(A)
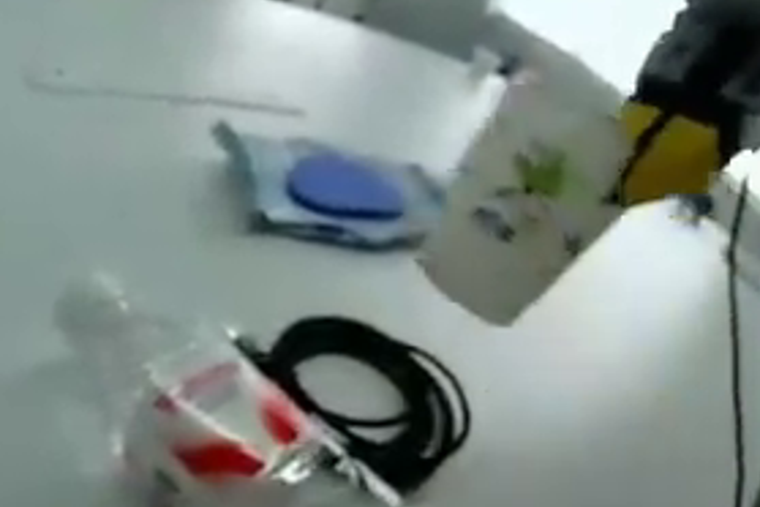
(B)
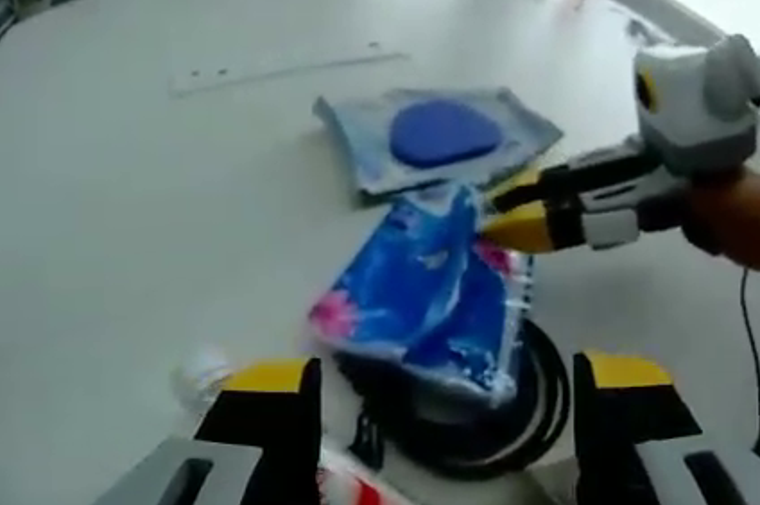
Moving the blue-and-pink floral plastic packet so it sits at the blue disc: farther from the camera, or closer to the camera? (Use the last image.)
farther
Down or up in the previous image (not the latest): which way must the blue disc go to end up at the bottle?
down
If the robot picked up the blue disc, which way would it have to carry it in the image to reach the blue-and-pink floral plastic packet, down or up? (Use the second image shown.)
down
